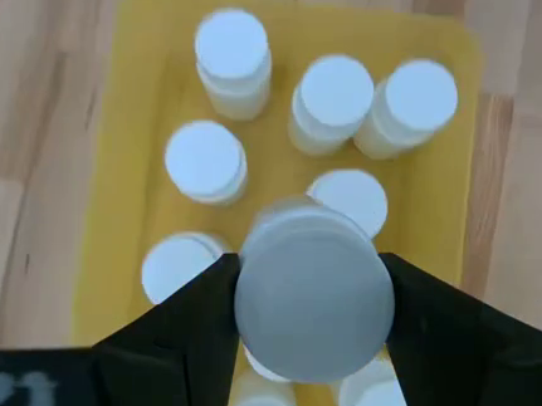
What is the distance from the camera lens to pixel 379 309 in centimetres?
8.7

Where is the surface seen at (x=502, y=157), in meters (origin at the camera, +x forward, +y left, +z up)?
(0.267, -0.154, 0.030)

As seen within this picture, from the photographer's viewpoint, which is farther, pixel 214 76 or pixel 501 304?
pixel 501 304

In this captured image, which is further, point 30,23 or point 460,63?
point 30,23

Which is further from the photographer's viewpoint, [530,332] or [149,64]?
[149,64]

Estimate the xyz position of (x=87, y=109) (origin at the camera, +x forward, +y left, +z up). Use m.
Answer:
(0.266, 0.120, 0.061)

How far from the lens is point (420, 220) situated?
241mm

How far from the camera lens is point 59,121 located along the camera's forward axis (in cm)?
26.5

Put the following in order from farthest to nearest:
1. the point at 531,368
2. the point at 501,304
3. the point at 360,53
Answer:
the point at 501,304, the point at 360,53, the point at 531,368

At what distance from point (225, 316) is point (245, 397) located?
144 millimetres

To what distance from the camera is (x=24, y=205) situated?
0.261 m

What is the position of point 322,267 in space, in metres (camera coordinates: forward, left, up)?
(0.086, -0.011, -0.014)

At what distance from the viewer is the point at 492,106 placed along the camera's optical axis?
26.9cm

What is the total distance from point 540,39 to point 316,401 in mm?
284

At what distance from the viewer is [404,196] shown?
26.3 centimetres

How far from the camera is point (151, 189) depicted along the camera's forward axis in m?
0.262

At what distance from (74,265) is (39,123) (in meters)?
0.095

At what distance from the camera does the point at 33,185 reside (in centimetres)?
26.2

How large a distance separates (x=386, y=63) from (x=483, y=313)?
197 mm

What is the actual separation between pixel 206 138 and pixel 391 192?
13.2cm

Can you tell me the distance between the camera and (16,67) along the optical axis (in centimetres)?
26.7

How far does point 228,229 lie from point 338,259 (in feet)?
0.591

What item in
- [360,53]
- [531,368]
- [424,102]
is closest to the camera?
[531,368]
